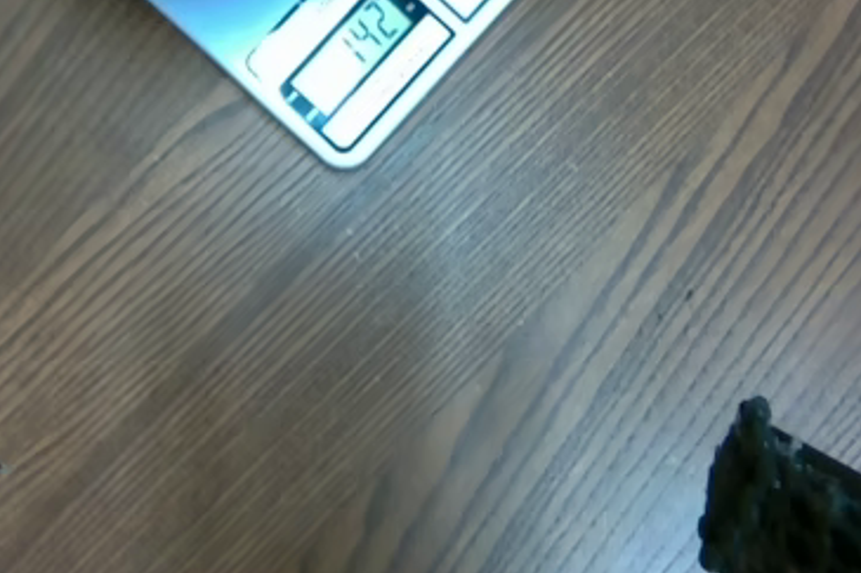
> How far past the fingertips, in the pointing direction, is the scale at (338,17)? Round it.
Approx. 24 cm
